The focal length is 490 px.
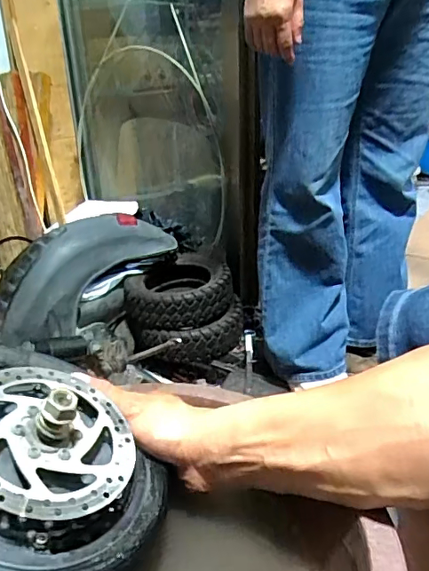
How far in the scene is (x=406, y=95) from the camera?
927mm

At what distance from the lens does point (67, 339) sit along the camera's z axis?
57.3 centimetres

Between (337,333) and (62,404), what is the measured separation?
2.428 feet

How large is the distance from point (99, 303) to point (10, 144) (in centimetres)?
47.0

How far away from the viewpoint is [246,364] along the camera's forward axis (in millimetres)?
1120

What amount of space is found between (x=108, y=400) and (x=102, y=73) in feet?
3.90

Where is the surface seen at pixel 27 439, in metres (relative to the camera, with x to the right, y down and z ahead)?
(-0.134, 0.111, 0.346)

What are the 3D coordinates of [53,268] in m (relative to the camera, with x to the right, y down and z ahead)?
(-0.195, -0.020, 0.587)

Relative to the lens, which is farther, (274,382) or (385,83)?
(274,382)

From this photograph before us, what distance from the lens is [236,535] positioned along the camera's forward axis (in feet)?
1.39

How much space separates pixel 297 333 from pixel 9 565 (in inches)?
29.73

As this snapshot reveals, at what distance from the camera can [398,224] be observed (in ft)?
3.46

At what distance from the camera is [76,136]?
1488 millimetres

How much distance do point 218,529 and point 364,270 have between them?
751 millimetres

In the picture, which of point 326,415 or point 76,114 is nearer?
point 326,415

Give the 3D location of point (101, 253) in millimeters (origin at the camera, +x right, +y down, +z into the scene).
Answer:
(-142, -40, 614)

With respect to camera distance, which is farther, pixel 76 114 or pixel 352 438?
pixel 76 114

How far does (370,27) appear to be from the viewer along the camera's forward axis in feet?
2.60

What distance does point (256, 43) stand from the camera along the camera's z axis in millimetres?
740

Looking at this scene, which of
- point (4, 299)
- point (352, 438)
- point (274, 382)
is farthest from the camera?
point (274, 382)

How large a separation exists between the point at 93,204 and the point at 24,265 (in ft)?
2.96

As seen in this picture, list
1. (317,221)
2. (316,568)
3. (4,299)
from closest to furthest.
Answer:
(316,568), (4,299), (317,221)

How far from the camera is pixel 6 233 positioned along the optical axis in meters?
1.24
